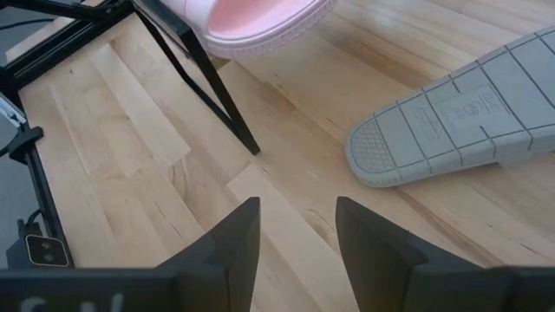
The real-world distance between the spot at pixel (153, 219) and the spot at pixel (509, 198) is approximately 38 cm.
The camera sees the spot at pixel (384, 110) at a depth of 29 cm.
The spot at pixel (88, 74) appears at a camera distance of 53 cm.
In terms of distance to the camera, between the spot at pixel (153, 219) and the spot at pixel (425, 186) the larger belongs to the spot at pixel (153, 219).
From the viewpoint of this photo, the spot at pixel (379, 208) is 28 cm away.
